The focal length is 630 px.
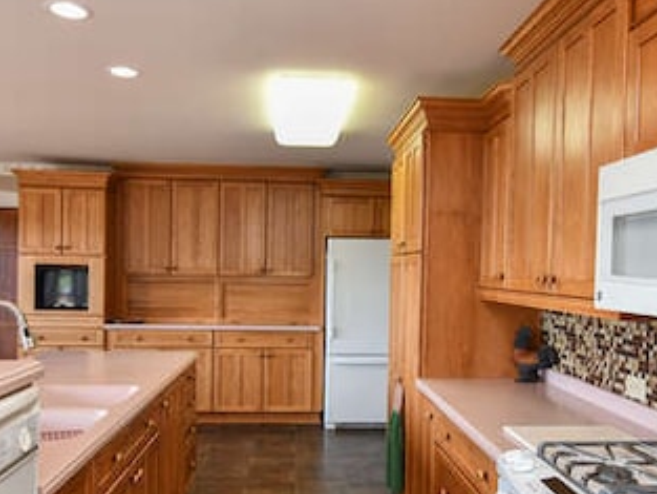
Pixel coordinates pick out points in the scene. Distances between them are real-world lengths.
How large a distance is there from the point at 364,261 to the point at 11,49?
3.22m

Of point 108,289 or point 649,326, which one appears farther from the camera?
point 108,289

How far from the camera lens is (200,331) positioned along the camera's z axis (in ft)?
19.4

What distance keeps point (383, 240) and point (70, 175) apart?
2.88 metres

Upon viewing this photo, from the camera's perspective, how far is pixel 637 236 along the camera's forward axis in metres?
1.56

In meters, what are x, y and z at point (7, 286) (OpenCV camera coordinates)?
(-3.19, 0.41, 6.45)

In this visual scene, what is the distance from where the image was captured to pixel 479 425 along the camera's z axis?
2.17m

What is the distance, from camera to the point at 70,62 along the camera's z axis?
3.18 meters

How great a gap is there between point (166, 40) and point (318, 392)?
3887 millimetres

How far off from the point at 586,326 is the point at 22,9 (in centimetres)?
264

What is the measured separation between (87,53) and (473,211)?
1.98 m

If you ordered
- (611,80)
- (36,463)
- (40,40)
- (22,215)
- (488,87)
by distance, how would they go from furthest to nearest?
(22,215) → (488,87) → (40,40) → (611,80) → (36,463)

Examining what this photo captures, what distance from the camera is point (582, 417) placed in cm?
230

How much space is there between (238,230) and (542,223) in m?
4.26

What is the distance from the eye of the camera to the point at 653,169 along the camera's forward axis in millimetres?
1456

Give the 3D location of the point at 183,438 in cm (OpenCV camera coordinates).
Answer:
(-84, 112, 369)

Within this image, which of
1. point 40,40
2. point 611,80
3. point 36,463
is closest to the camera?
point 36,463

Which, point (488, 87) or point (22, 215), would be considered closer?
point (488, 87)

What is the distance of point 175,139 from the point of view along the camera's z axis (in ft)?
16.4

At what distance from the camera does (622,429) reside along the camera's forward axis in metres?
2.09

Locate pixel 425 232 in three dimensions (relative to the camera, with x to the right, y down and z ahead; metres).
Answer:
(0.48, -0.07, 3.09)

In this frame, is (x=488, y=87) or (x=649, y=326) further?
(x=488, y=87)

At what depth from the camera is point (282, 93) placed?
3.19 metres
